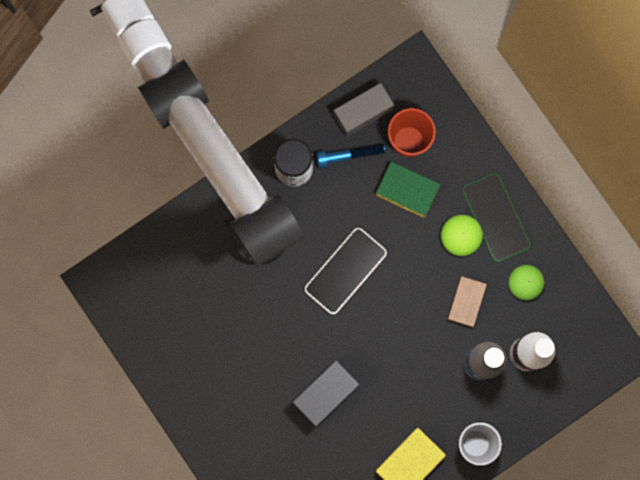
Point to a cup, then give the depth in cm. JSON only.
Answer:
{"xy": [411, 132], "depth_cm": 301.7}

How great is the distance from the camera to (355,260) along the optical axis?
2988 mm

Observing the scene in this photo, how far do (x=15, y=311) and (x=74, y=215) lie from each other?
0.258 m

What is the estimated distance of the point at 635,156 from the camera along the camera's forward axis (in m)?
3.463

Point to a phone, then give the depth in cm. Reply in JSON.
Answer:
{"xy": [496, 217], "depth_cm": 299.7}

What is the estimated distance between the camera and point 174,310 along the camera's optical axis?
2.985m

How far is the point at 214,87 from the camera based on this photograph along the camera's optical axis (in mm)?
3960

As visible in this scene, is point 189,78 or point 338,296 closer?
point 189,78

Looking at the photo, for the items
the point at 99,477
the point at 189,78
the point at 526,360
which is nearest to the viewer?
the point at 189,78

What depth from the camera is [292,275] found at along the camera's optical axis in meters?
2.993

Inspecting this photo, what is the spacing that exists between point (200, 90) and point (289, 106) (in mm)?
1372

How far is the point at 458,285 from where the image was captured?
2.973 metres

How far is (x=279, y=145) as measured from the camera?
289.7 cm

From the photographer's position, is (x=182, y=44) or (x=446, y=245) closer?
(x=446, y=245)

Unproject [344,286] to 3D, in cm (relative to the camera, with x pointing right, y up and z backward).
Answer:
(4.3, -8.1, -298.3)

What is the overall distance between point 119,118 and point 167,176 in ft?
0.578

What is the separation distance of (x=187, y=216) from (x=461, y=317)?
20.17 inches

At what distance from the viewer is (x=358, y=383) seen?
2918 millimetres

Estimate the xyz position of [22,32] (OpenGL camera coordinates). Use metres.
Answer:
(-0.662, 0.462, -3.795)
